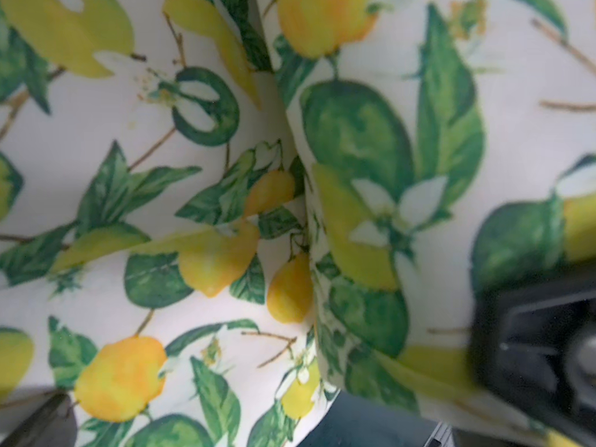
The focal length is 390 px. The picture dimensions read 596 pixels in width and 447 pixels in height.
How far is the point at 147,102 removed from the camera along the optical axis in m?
0.090

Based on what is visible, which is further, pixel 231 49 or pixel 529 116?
pixel 231 49

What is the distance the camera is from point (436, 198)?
71mm

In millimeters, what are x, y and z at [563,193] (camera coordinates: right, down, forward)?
(43, -5, 67)

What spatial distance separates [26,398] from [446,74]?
10.6cm

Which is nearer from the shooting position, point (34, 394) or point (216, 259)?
point (34, 394)

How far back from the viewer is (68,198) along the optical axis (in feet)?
0.266

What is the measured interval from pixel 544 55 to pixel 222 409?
0.391ft

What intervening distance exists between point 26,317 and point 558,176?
0.346 ft

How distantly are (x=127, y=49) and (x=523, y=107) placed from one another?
80 mm

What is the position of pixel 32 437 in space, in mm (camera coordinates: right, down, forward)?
(-54, 41, 76)

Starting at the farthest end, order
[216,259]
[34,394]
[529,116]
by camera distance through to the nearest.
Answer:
[216,259]
[34,394]
[529,116]

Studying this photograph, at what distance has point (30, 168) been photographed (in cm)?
7.4

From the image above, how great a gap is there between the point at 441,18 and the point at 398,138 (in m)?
0.019

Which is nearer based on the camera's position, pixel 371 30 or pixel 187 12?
pixel 371 30

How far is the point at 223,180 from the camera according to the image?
0.110 metres

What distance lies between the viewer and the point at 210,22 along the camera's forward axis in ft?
0.322

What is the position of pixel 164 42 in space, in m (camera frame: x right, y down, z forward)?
(-0.033, -0.042, 0.091)

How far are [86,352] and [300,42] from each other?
0.273 ft

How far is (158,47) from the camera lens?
90 mm

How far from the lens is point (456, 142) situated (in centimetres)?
6.7

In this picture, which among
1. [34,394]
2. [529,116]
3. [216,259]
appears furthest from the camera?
[216,259]

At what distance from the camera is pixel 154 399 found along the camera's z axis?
4.28 inches
